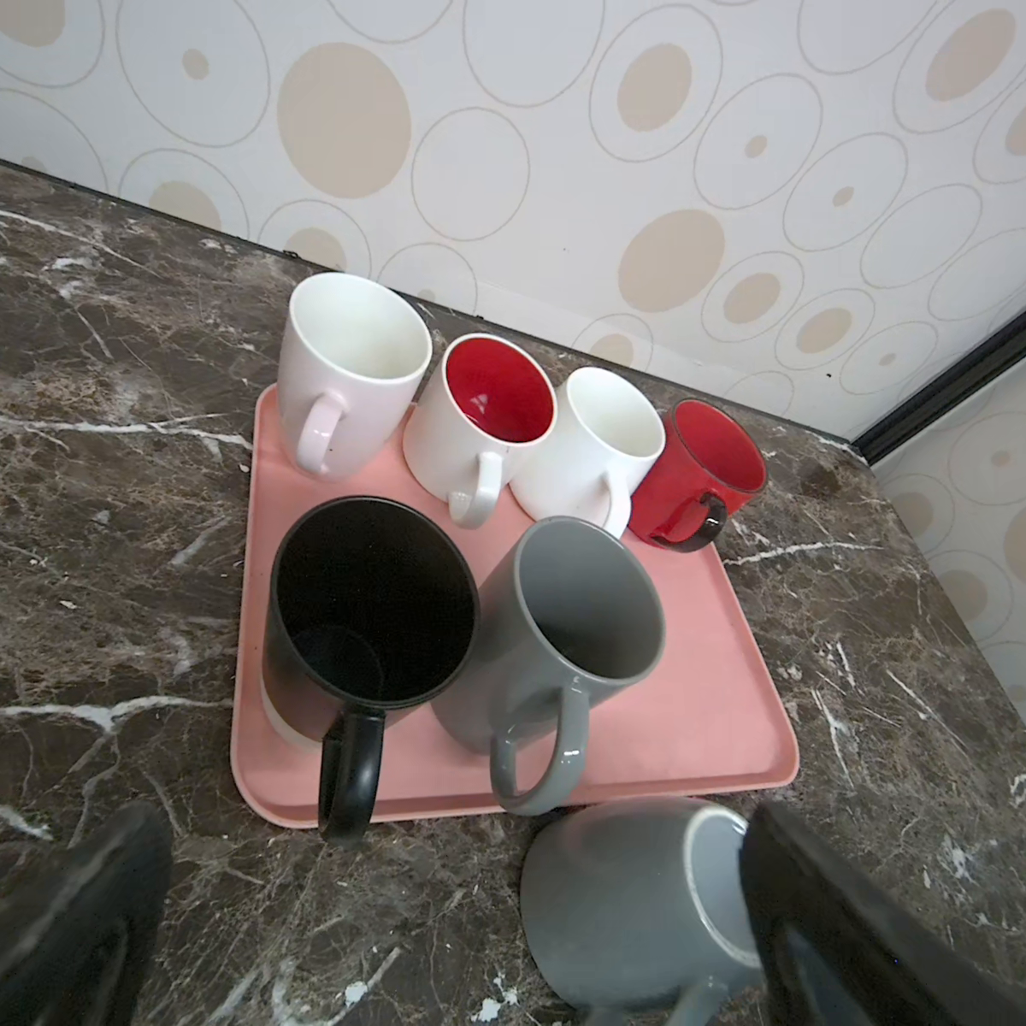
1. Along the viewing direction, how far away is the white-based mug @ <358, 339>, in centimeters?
Approximately 35.4 centimeters.
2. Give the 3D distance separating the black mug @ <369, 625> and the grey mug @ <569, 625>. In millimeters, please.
Approximately 108 millimeters.
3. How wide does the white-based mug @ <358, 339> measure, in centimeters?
Approximately 7.5 centimeters.
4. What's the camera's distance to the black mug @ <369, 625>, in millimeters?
Approximately 310 millimeters.
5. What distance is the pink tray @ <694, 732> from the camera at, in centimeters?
Approximately 38.9 centimeters.
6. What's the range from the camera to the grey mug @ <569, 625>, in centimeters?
Approximately 31.2 centimeters.
